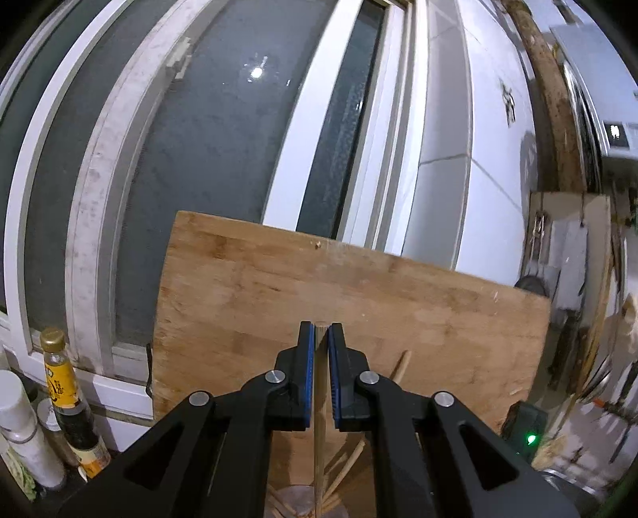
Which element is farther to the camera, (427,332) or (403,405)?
(427,332)

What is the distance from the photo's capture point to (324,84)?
0.816 feet

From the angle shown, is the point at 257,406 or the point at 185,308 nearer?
the point at 257,406

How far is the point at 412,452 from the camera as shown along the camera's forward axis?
1.66 inches

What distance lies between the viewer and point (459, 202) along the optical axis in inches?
10.29

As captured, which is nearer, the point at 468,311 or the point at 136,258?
the point at 468,311

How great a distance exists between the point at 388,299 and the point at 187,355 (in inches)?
8.47

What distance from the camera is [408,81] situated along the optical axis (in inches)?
12.96

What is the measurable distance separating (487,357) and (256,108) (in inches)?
16.49

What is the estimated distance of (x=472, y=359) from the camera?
234mm

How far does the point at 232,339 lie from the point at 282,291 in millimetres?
70

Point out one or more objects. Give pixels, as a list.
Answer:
- window glass (207, 136)

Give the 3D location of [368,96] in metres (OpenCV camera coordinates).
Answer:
(0.095, -0.309, 0.364)

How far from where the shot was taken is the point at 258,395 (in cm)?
6.6

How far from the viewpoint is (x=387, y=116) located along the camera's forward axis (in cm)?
36.0

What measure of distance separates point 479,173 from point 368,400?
32.3cm

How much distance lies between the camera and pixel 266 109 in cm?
25.2

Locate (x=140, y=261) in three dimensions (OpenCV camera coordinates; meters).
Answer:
(-0.244, -0.006, 0.275)
